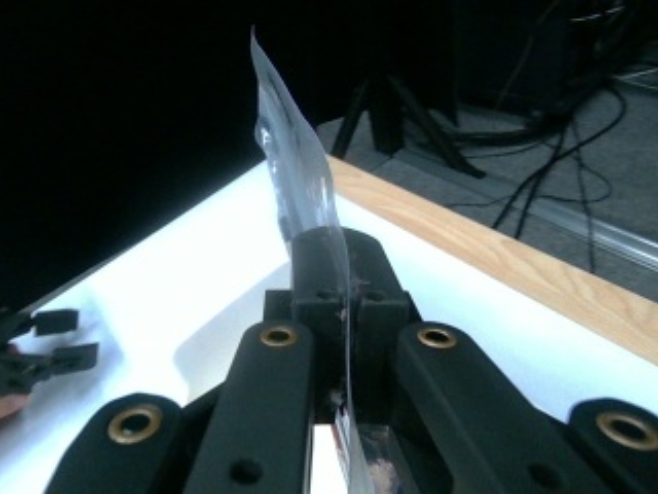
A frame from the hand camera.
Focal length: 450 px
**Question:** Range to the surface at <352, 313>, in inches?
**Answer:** 3.3

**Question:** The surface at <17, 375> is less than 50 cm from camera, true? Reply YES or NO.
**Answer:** YES

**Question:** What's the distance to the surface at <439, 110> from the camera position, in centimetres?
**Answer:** 150.6

